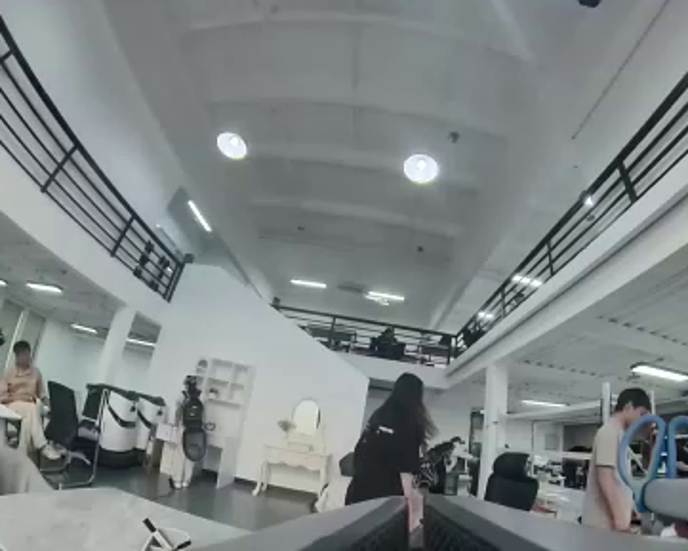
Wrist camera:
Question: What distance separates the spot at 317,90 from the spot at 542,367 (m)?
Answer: About 5.57 m apart.

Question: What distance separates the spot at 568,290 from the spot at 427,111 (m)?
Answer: About 3.55 m apart.

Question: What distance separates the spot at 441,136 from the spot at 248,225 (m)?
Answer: About 4.90 m apart.

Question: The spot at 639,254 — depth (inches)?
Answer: The depth is 54 in.

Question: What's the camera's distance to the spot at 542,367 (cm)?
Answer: 355 cm, roughly.

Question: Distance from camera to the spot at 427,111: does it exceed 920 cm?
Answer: No

